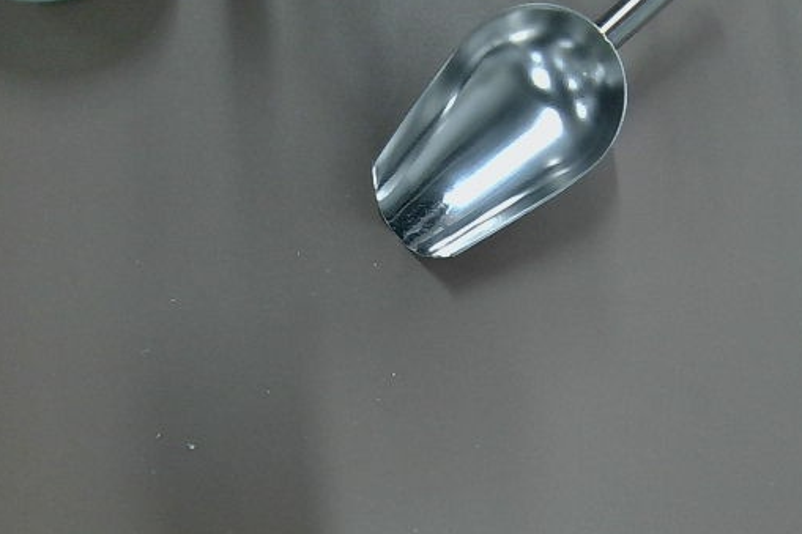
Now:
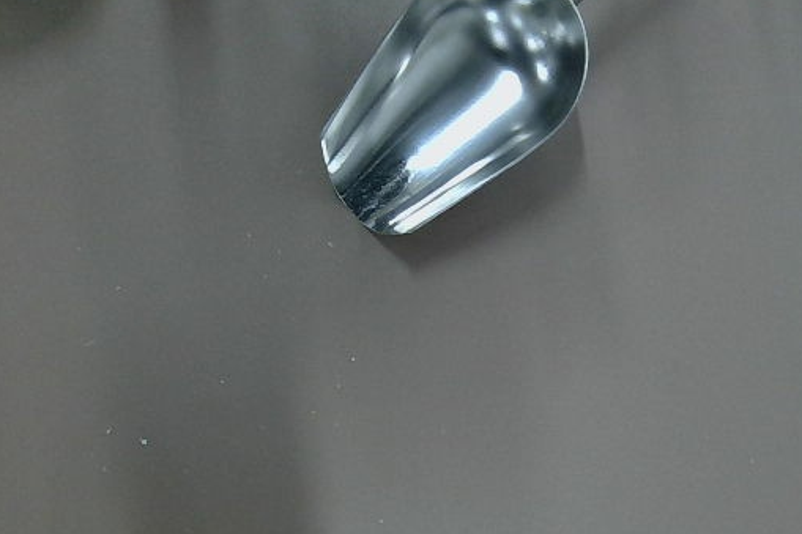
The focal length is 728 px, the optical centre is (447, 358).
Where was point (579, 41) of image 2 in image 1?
[617, 83]
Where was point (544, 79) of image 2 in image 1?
[583, 118]
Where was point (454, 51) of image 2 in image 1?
[499, 90]
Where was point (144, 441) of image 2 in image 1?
[191, 446]
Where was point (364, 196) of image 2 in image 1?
[409, 220]
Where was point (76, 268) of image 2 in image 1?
[134, 281]
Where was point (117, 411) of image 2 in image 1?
[167, 417]
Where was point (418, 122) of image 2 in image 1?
[463, 154]
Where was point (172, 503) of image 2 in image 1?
[216, 506]
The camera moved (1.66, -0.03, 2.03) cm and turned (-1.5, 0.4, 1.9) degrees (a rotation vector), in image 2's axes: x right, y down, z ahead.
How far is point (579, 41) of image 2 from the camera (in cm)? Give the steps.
Match in image 1: (617, 83)
Lens distortion: small
With the camera's turn undone = (617, 83) rotated by (1.5, -0.4, -1.9) degrees = (604, 56)
Disparity in x = 604 - 579 = 25 px
Pixels from centre = 604 - 447 = 157 px
Depth = (focal length * move right - pixels from centre * move ahead) / disparity = (728 * 1.66 - 157 * 2.03) / 25 = (1208.48 - 318.71) / 25 = 889.77 / 25 = 35.6 cm
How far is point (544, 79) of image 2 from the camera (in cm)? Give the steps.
Match in image 1: (583, 118)
Lens distortion: small
With the camera's turn undone = (583, 118) rotated by (1.5, -0.4, -1.9) degrees = (571, 93)
Disparity in x = 571 - 544 = 27 px
Pixels from centre = 571 - 447 = 124 px
Depth = (focal length * move right - pixels from centre * move ahead) / disparity = (728 * 1.66 - 124 * 2.03) / 27 = (1208.48 - 251.72) / 27 = 956.76 / 27 = 35.4 cm
